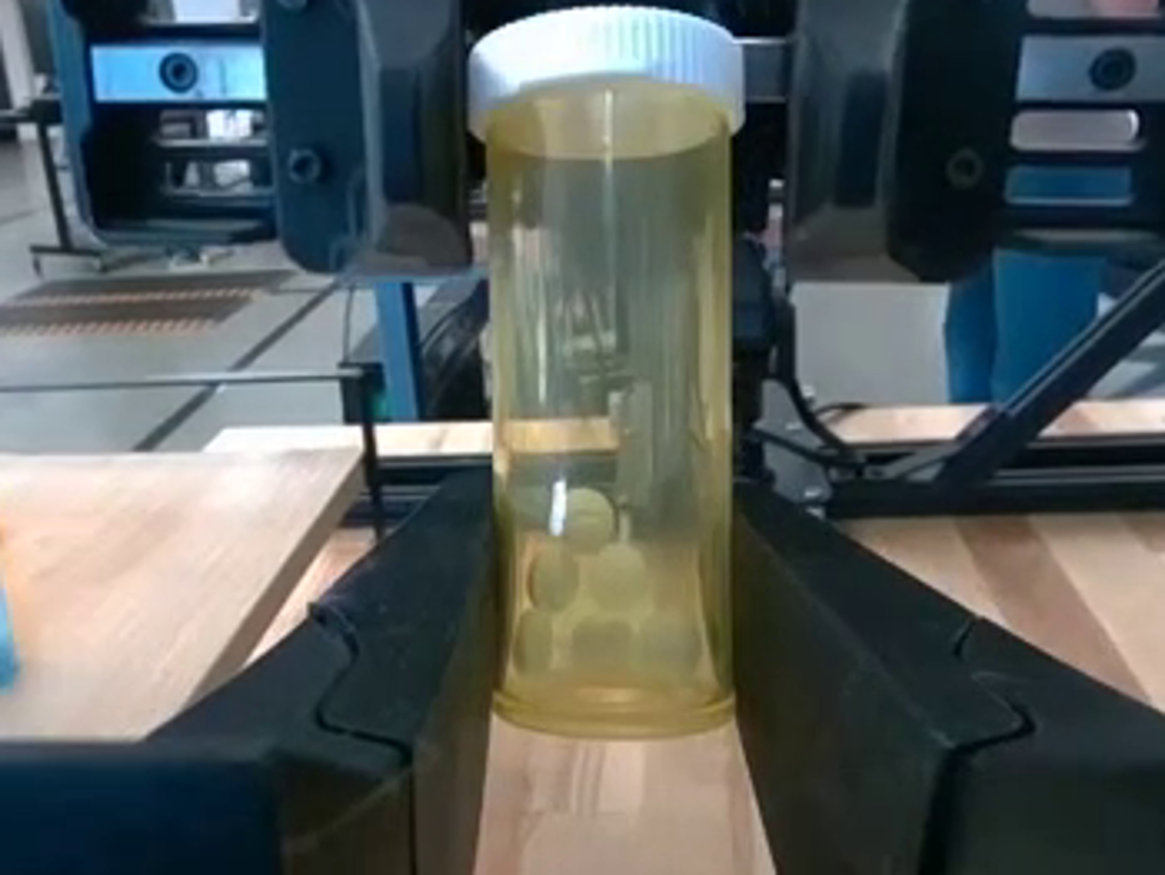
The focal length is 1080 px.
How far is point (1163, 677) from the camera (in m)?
0.48
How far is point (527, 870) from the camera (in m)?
0.41
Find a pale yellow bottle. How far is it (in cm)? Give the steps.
Pixel: (604, 367)
Endpoints: (607, 8), (607, 736)
Size in pixels = 736 - 8 = 728 px
Physical size ≈ 7.2 cm
Distance = focal length · physical size / size in pixels = 1080 · 7.2 / 728 = 10.7 cm
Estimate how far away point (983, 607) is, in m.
0.55
